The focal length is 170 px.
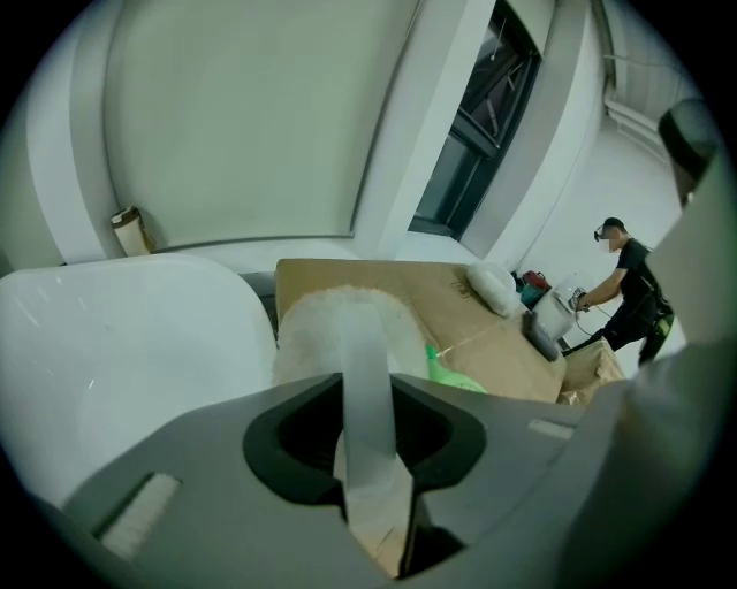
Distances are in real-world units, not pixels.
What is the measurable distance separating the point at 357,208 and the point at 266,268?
1.275ft

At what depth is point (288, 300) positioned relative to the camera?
0.258m

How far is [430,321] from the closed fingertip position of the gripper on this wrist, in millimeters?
234

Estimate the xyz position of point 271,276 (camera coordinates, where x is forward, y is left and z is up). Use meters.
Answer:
(0.467, 0.266, 0.046)

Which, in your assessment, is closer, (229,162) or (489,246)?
(229,162)

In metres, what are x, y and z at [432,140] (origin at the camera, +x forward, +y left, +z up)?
(0.348, -0.179, 0.394)

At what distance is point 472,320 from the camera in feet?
1.141

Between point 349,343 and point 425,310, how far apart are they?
27.2cm

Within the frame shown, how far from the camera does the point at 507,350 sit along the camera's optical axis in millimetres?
310

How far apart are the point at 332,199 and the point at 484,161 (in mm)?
1056

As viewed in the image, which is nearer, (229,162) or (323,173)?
(229,162)

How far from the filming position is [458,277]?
0.465m

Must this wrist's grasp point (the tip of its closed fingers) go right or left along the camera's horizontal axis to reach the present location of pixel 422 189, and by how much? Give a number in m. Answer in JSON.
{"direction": "right", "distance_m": 0.164}

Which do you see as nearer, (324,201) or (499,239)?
(324,201)

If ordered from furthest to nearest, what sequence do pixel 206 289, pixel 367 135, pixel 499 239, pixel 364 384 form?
pixel 499 239, pixel 367 135, pixel 206 289, pixel 364 384

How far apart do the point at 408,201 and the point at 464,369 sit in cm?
45.3

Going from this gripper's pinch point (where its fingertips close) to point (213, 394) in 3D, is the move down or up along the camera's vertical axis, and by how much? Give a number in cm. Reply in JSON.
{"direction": "down", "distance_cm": 9.4}

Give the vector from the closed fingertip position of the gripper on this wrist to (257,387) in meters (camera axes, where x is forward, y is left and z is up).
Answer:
(0.072, 0.141, -0.066)

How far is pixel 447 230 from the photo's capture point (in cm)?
111.8

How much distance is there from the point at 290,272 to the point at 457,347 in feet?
1.087

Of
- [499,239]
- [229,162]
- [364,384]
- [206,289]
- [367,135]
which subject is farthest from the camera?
[499,239]

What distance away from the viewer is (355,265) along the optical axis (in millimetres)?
367

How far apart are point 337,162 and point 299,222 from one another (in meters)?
0.235

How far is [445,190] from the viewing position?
112.0 centimetres

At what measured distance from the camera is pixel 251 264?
0.453 m

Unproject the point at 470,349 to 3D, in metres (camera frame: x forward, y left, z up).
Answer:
(0.287, -0.200, -0.107)

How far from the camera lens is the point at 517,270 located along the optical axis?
1.690m
